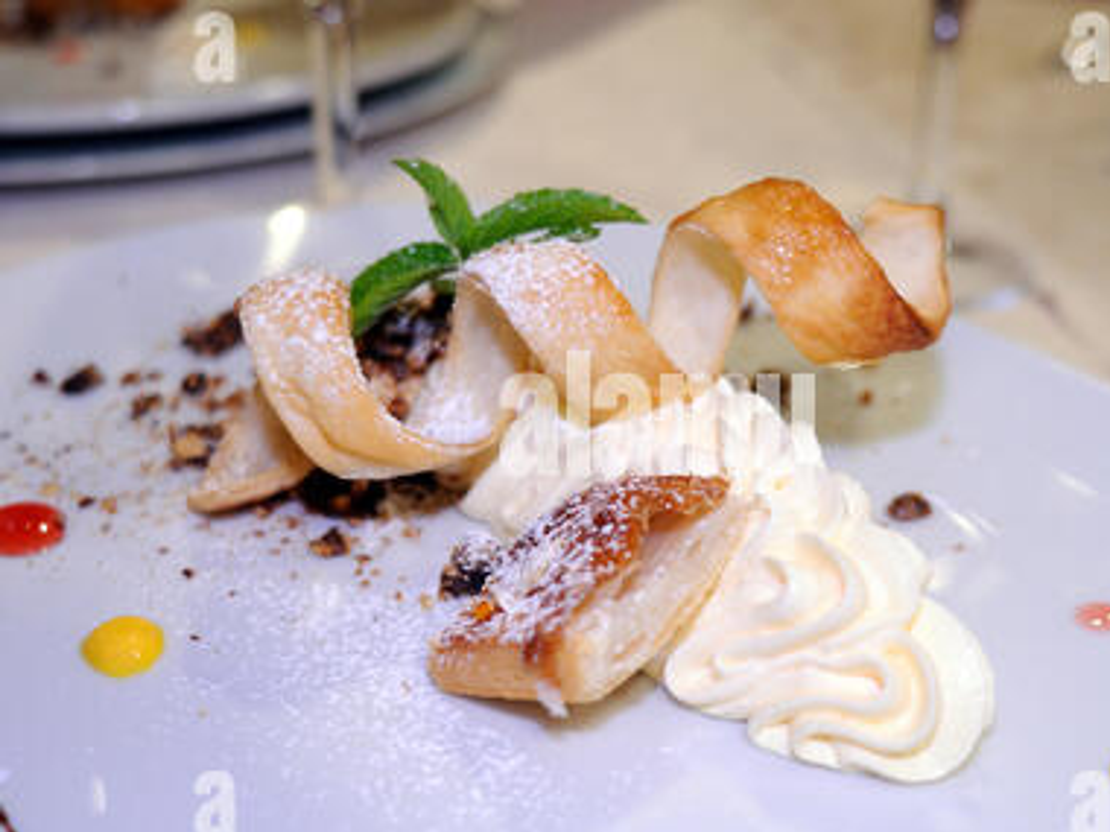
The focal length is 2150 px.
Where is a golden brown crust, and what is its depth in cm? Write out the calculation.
Pixel: (600, 325)
Endpoints: (267, 395), (939, 249)
Apparent span = √((939 − 267)² + (395 − 249)²) = 688 px
Real span ≈ 12.4 cm
Depth = focal length × real span ÷ apparent span = 2150 × 12.4 ÷ 688 = 38.8 cm
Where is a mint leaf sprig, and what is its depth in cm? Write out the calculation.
Pixel: (474, 235)
Endpoints: (351, 284), (620, 202)
Apparent span = √((620 − 351)² + (284 − 202)²) = 281 px
Real span ≈ 5.3 cm
Depth = focal length × real span ÷ apparent span = 2150 × 5.3 ÷ 281 = 40.6 cm
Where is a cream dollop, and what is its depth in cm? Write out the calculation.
Pixel: (784, 591)
Endpoints: (538, 404), (971, 748)
Apparent span = √((971 − 538)² + (748 − 404)²) = 553 px
Real span ≈ 9.6 cm
Depth = focal length × real span ÷ apparent span = 2150 × 9.6 ÷ 553 = 37.3 cm
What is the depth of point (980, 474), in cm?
41.5
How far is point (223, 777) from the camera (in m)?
0.346
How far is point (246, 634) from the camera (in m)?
0.374
